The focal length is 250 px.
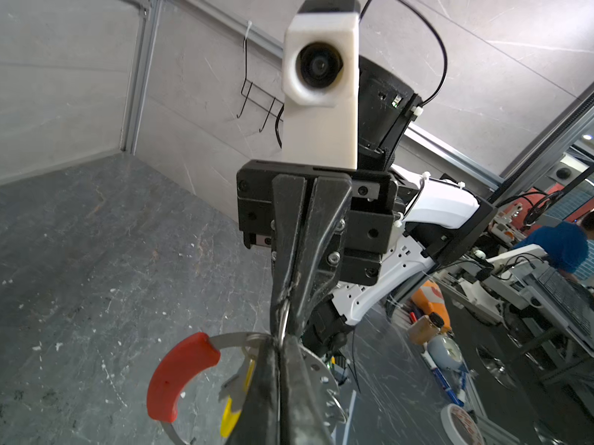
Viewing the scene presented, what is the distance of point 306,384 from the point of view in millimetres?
76

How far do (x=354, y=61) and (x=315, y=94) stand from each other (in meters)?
0.021

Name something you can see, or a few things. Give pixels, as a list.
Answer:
- keyring [181, 375]

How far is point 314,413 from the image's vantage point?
0.066 metres

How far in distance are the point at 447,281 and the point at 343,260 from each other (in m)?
1.328

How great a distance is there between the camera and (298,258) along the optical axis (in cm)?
10.9

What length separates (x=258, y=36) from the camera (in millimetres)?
604

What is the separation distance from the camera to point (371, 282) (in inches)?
6.68

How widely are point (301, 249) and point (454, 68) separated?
2.242ft

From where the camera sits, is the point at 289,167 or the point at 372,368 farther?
the point at 372,368

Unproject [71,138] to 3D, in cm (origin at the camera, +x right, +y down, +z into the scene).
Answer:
(-60.0, -20.9, 61.2)

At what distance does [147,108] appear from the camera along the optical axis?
0.763m

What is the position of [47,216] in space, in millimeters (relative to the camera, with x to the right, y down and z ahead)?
(-531, -12, 494)

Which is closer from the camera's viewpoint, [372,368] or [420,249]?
[420,249]

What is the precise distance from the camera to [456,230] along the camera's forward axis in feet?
1.406

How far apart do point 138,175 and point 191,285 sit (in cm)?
40.2

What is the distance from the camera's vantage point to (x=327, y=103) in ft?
0.393

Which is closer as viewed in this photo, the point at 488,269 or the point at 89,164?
the point at 89,164
